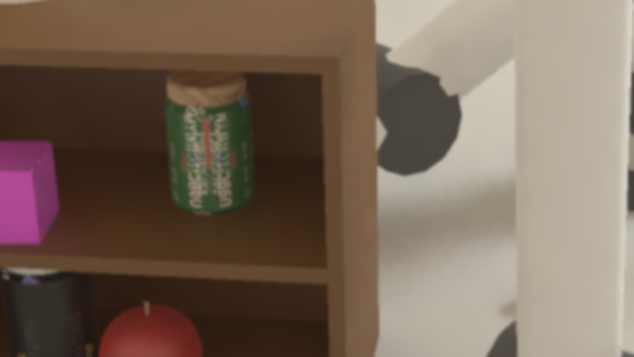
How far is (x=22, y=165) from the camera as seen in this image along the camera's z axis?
3.231 feet

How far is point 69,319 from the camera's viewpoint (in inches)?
41.81

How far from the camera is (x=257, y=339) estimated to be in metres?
1.17

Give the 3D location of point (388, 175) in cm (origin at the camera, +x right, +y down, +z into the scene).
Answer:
(8.0, -0.3, 150.4)

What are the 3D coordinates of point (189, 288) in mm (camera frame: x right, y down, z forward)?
(-112, 97, 1201)

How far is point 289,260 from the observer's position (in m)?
0.96

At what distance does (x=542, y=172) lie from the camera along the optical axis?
2.592 ft

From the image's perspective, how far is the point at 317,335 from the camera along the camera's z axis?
117.1 centimetres

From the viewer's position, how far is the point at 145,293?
3.971 feet

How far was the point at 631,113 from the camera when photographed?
1.36 meters
